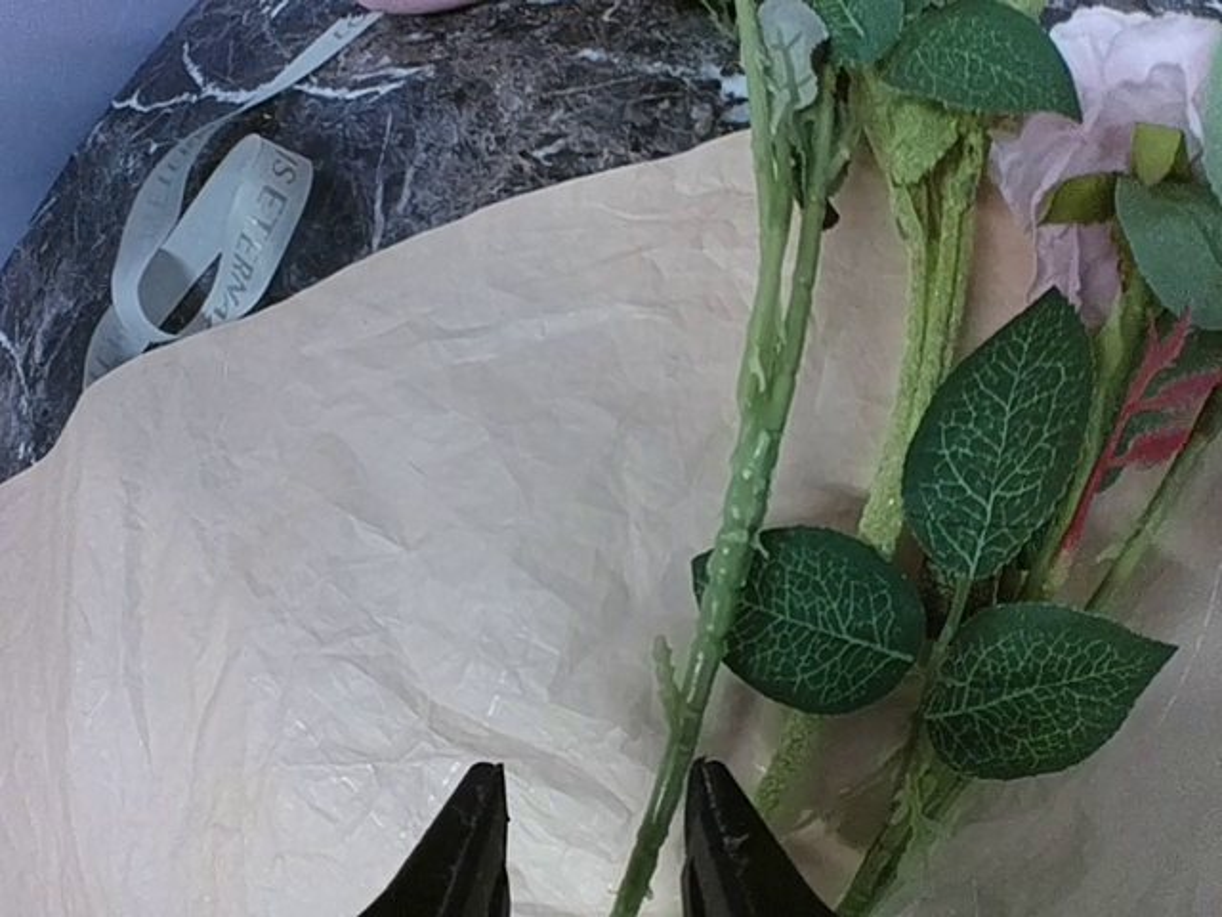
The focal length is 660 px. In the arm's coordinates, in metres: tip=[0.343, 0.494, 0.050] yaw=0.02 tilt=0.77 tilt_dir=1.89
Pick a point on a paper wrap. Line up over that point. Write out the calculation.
Paper wrap: at (358, 543)
Spot straight below the gripper: (639, 760)
Error right in the picture ≈ -0.069 m
Error up in the picture ≈ 0.047 m
Picture right, in the arm's axes = (cos(yaw), sin(yaw)) = (cos(0.02), sin(0.02)) = (1.000, 0.020)
Picture up, in the arm's axes = (-sin(yaw), cos(yaw)) = (-0.020, 1.000)
Move = error right × picture right + error up × picture up = -0.069 × (1.000, 0.020) + 0.047 × (-0.020, 1.000) = (-0.070, 0.046) m
Target = tip + move = (0.343, 0.494) + (-0.070, 0.046) = (0.273, 0.540) m
Distance to move = √((-0.070)² + 0.046²) = 0.084 m
Already lined up (within 0.02 m)? 0.084 ≥ 0.02, so no
